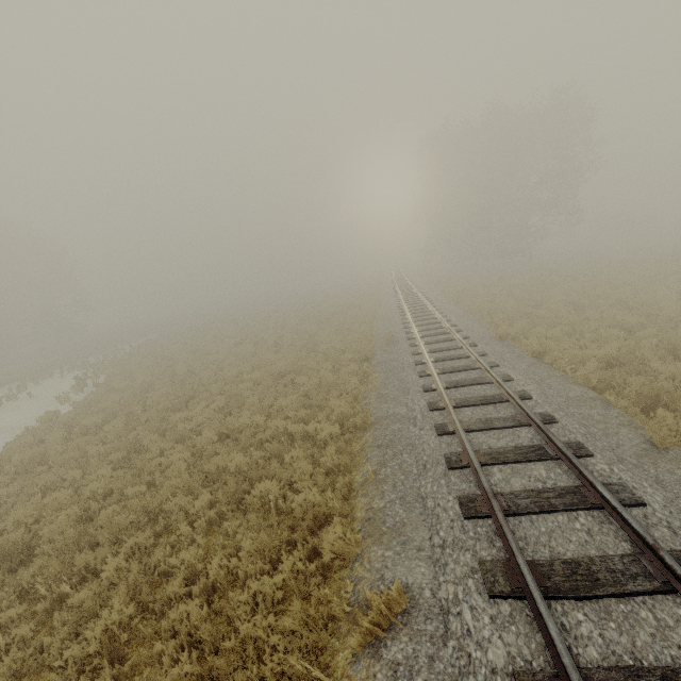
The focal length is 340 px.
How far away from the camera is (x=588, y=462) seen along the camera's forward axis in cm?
588

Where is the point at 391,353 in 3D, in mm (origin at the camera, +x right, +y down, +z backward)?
(2189, 576, -14750)

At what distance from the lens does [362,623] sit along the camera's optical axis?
4020mm

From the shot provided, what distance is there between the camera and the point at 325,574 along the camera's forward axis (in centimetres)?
550

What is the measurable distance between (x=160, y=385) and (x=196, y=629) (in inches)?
573

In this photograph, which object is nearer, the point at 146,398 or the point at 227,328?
the point at 146,398

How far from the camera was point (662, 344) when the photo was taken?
10602 millimetres

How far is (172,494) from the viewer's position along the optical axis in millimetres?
7938

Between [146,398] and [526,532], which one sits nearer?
[526,532]

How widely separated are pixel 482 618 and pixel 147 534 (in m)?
5.98

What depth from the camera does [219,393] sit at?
15016mm

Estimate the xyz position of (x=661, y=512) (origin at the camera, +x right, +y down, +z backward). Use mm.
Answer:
(4409, 2362, -4680)

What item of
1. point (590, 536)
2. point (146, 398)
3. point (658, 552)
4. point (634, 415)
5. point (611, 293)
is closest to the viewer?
point (658, 552)

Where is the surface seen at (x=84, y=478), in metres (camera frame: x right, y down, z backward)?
(-7.26, 3.91, -9.66)

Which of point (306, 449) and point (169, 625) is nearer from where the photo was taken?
point (169, 625)

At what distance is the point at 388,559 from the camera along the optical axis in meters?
4.96

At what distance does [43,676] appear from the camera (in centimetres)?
480

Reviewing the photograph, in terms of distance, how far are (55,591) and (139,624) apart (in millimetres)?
2176

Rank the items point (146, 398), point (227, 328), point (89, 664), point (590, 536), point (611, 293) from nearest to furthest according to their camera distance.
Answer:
1. point (590, 536)
2. point (89, 664)
3. point (146, 398)
4. point (611, 293)
5. point (227, 328)

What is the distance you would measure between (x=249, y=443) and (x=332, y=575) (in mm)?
4399

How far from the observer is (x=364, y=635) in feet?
13.1

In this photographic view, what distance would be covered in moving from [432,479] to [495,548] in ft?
5.65

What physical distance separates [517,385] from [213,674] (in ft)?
28.2
